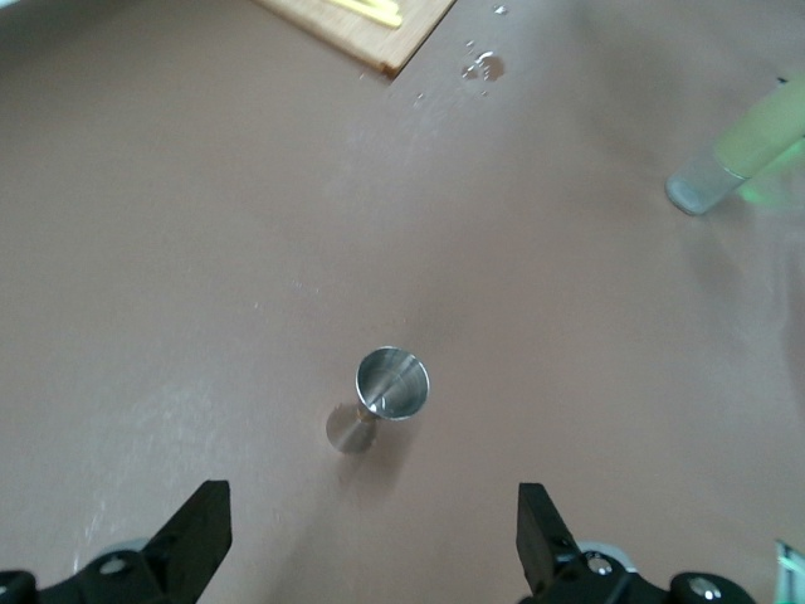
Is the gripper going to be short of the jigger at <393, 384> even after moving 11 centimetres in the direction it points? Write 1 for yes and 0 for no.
1
